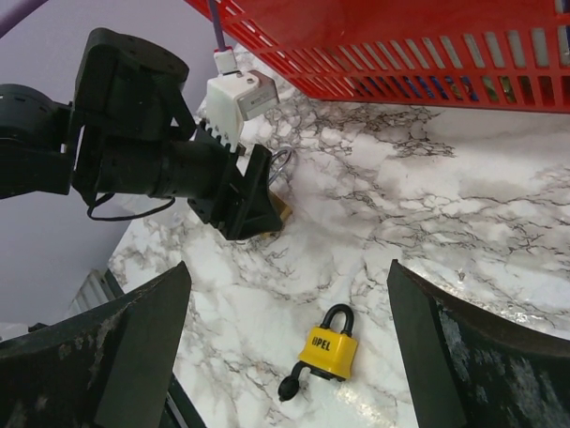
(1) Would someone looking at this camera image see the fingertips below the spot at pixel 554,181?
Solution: Yes.
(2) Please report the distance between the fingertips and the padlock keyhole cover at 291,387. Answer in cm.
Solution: Approx. 23.2 centimeters.
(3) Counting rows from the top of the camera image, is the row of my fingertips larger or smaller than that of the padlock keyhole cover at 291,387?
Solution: Smaller.
